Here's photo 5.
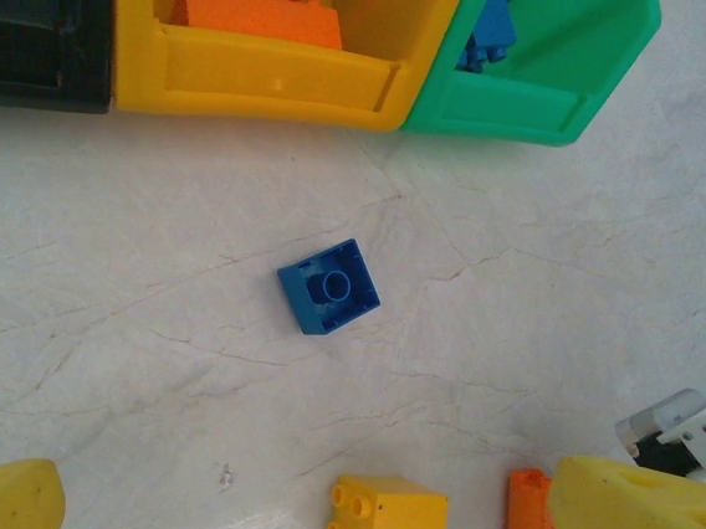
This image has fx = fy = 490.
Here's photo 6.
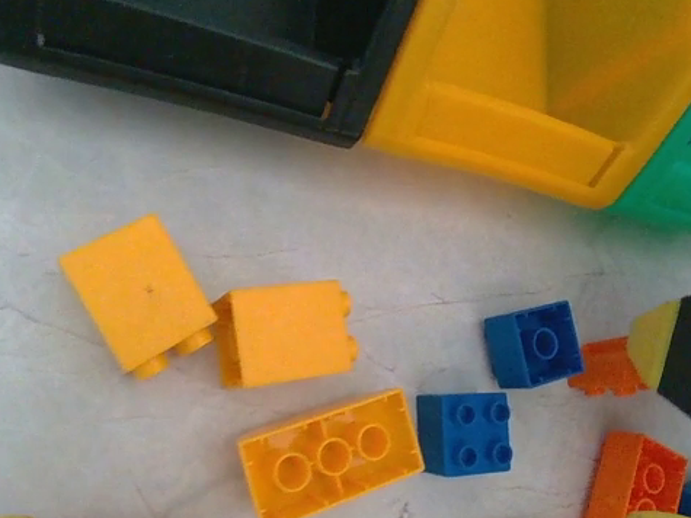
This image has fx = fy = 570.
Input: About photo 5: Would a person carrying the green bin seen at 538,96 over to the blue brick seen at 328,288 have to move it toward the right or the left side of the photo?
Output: Left.
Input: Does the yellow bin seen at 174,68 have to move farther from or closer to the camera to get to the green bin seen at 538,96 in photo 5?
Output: Farther.
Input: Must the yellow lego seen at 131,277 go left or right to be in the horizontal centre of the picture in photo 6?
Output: Right.
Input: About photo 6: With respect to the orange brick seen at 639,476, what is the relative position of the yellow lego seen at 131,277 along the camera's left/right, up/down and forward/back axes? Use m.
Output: 0.198 m to the left, then 0.081 m up, then 0.085 m back.
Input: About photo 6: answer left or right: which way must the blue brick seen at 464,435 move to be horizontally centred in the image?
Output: Left.
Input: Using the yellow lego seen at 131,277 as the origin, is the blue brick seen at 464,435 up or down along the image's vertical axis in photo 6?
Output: Down.
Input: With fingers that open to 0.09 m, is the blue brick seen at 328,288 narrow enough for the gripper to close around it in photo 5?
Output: Yep.
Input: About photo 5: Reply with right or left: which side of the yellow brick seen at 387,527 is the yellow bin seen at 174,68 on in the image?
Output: Left.
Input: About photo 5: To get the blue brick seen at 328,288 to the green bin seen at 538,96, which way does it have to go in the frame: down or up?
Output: Up.
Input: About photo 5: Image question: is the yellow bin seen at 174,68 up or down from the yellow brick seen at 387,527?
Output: Up.
